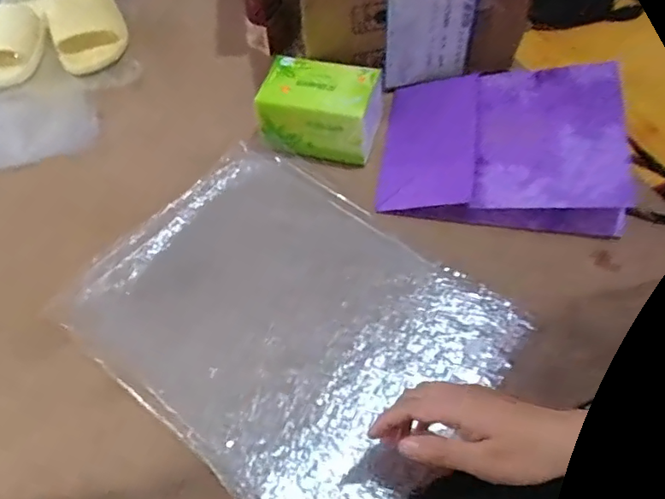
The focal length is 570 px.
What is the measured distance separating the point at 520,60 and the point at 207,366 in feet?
1.946

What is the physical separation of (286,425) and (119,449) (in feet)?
0.493

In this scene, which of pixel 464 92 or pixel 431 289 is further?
pixel 464 92

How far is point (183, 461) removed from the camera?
0.499 metres

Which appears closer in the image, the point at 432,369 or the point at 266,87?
the point at 432,369

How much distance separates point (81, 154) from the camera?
0.711 m

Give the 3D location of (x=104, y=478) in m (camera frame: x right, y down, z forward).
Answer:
(-0.198, 0.199, 0.493)

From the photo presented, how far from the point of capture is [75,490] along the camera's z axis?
0.488 metres

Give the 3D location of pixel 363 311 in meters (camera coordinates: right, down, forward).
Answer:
(0.032, 0.063, 0.574)

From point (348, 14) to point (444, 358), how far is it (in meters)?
0.385

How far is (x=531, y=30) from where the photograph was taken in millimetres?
745

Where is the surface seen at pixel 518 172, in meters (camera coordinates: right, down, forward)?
(0.202, -0.084, 0.615)

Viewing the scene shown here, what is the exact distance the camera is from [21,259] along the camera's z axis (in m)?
0.658

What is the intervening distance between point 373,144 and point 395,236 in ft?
0.373

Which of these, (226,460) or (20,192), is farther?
(20,192)

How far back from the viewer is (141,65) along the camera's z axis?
769 mm

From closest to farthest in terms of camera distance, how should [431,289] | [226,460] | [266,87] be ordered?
[226,460], [431,289], [266,87]

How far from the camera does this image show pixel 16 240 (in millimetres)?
659

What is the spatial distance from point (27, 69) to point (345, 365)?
59.6 centimetres

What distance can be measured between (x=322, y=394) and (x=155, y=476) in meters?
0.162

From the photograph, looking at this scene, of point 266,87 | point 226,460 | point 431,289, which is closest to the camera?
point 226,460

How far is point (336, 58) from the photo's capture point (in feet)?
2.272

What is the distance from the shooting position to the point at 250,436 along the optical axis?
0.511 meters
